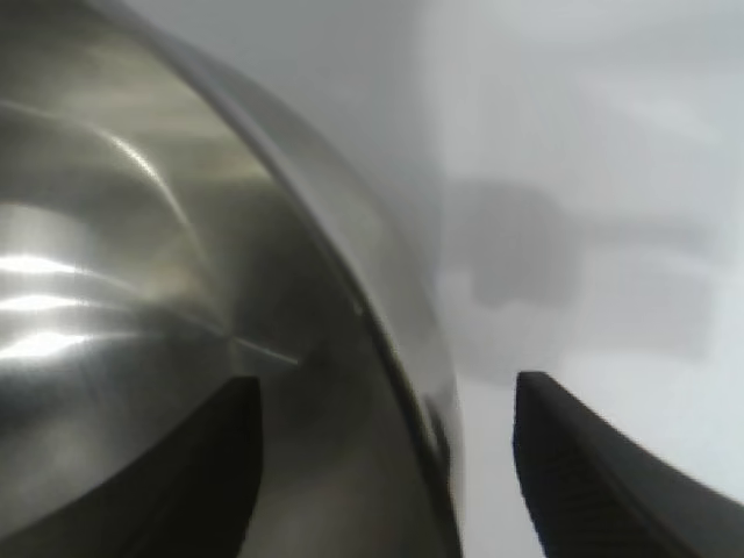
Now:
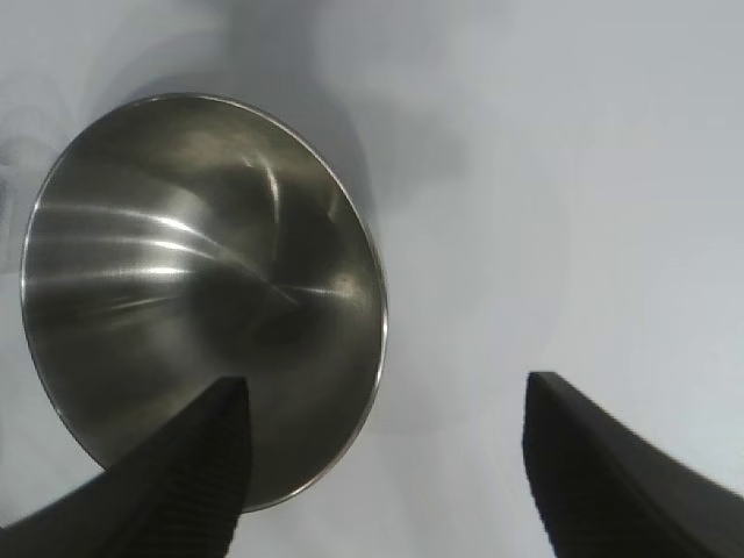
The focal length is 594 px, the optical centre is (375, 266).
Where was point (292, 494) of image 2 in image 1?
out of view
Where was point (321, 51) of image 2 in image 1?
out of view
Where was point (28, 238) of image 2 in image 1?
out of view
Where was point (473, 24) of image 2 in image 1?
out of view
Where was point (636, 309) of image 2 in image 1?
out of view
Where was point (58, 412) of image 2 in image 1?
out of view
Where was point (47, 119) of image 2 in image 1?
out of view
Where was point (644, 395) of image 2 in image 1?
out of view
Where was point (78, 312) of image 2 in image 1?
out of view
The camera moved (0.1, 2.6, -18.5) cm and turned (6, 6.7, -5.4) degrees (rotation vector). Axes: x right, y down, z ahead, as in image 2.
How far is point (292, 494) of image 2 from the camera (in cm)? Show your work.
In image 1: out of view, so can't triangulate
Depth ≈ 31.0 cm
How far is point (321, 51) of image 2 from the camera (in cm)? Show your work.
In image 1: out of view, so can't triangulate
Depth ≈ 37.4 cm
